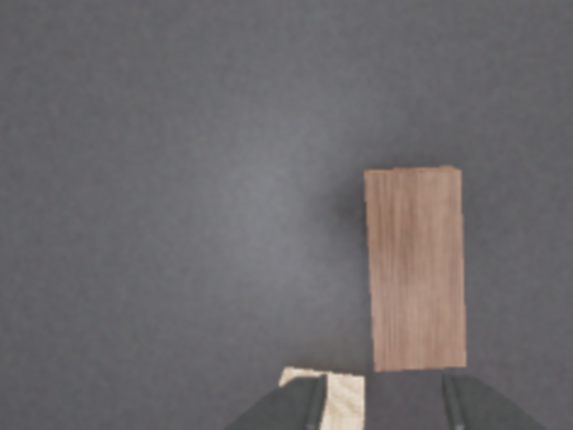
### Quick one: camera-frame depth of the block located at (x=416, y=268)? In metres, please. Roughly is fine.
Around 0.21 metres.

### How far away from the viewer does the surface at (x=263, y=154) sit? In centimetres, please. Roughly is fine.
The camera is 24 centimetres from the surface at (x=263, y=154).

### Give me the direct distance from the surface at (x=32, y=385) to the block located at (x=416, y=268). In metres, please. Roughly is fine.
It's about 0.19 metres.

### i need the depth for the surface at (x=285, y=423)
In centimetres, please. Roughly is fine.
Roughly 11 centimetres from the viewpoint.

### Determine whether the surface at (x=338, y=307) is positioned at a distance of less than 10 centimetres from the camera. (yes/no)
No

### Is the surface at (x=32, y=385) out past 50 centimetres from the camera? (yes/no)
No

